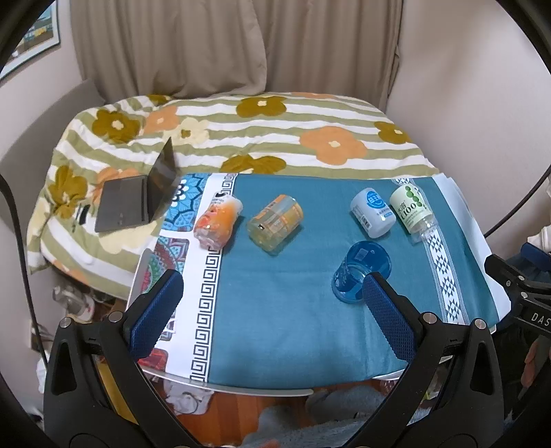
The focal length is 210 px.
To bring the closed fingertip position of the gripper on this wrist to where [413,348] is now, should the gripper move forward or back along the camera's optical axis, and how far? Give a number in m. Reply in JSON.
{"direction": "back", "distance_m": 0.078}

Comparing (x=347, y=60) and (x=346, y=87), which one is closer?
(x=347, y=60)

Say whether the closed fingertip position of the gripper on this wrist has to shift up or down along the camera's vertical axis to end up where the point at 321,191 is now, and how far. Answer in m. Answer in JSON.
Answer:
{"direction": "up", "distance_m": 0.076}

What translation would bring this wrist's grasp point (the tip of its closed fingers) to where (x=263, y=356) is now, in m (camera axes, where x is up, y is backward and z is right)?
(-0.163, -0.108, -0.013)

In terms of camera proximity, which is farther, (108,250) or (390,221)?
(108,250)

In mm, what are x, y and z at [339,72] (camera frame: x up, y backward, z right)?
(938, -1169, 441)

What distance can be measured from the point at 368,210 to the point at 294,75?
1.241 m

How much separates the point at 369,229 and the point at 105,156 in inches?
41.98

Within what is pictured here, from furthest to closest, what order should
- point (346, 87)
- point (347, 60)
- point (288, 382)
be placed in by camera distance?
point (346, 87) → point (347, 60) → point (288, 382)

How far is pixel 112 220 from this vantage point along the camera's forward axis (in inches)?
21.99

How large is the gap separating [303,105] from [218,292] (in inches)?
39.87

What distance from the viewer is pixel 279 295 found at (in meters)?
0.297

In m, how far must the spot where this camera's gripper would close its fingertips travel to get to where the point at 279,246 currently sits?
0.219

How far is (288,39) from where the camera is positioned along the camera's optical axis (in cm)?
99.1

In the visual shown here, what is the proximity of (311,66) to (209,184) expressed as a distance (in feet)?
3.936

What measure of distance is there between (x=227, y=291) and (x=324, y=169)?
58.2 centimetres

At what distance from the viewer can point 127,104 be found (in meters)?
0.981

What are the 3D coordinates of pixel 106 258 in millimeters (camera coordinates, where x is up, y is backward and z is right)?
(-158, -524, -549)

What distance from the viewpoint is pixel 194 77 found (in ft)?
3.645

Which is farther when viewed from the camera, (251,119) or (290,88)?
(290,88)

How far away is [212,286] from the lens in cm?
30.2

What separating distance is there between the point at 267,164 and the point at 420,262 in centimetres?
59.7

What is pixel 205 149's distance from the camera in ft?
2.715

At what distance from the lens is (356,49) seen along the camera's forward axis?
1027 mm

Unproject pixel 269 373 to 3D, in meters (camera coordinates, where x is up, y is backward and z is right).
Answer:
(-0.217, -0.222, -0.006)

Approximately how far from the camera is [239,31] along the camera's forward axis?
34.21 inches

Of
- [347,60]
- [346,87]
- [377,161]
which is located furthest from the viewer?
[346,87]
